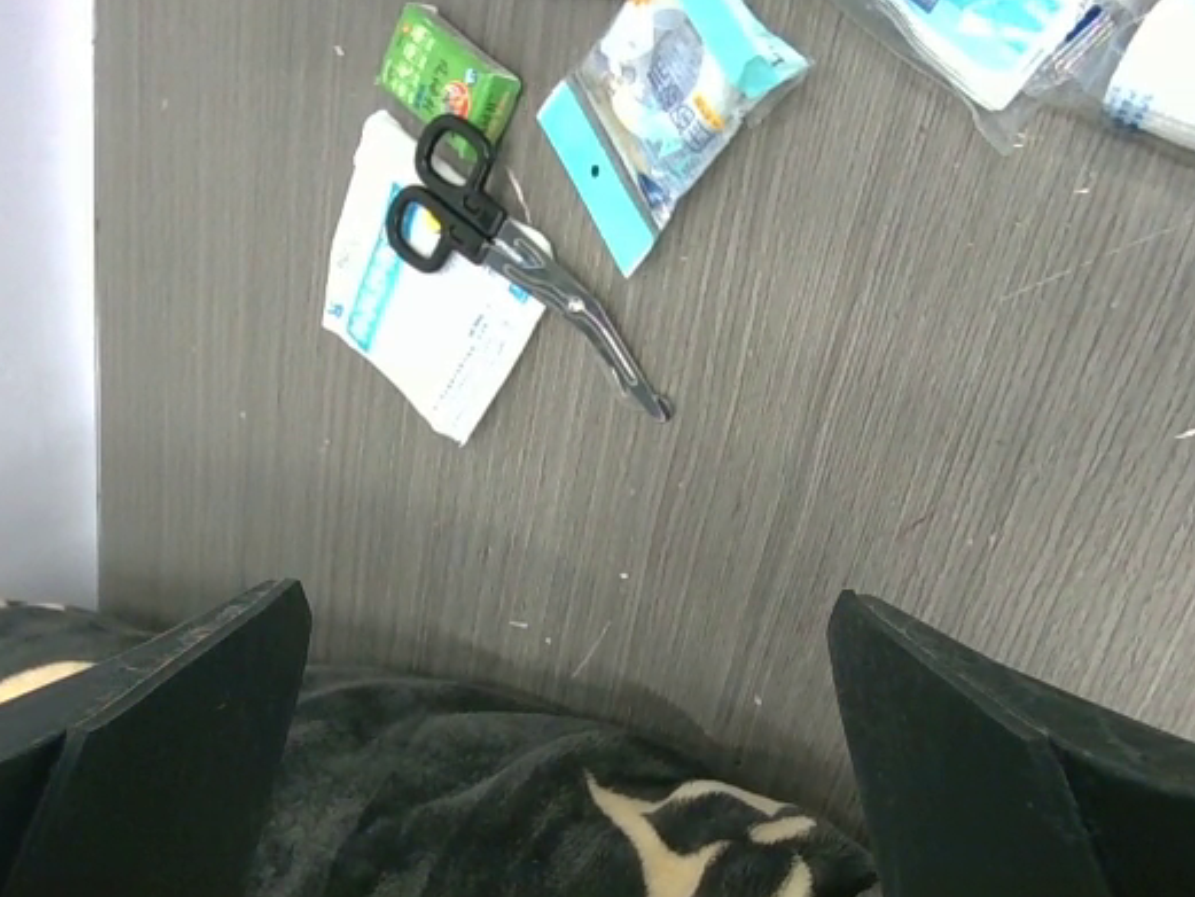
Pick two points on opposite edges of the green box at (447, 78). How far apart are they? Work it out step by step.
Real size ≈ 3.6 cm
Edge pixels: (417, 116), (475, 45)
Size in pixels = sqrt((475 - 417)^2 + (116 - 45)^2) = 92 px
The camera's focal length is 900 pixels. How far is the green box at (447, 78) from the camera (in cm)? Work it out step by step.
Depth = focal length * real size / size in pixels = 900 * 3.6 / 92 = 35.2 cm
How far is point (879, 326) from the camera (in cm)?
29.0
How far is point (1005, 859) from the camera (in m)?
0.089
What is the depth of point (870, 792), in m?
0.128
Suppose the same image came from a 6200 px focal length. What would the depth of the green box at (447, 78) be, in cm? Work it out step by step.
Depth = focal length * real size / size in pixels = 6200 * 3.6 / 92 = 242.6 cm
